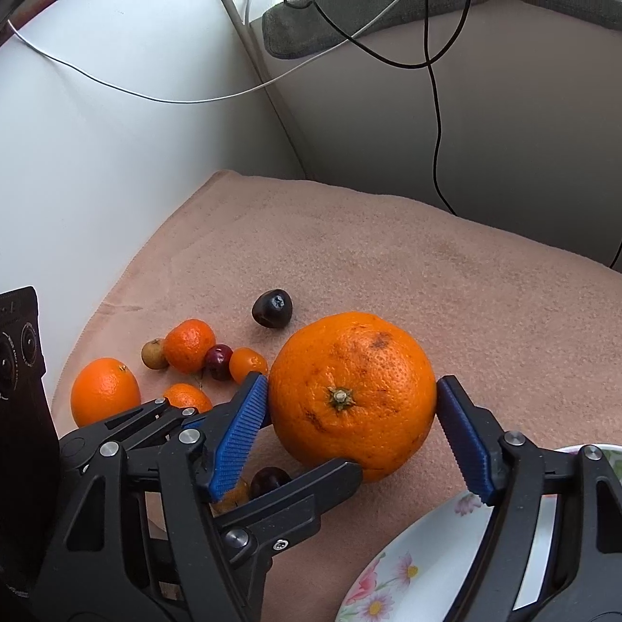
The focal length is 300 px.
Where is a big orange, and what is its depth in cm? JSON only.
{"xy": [352, 397], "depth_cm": 9.7}
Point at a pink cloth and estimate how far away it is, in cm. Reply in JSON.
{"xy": [491, 297], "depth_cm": 16.6}
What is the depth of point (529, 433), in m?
0.120
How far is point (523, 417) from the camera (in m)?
0.125
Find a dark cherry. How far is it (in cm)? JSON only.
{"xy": [273, 309], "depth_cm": 18.4}
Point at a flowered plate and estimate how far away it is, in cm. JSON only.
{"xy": [424, 550], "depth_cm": 8.7}
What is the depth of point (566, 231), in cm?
26.9
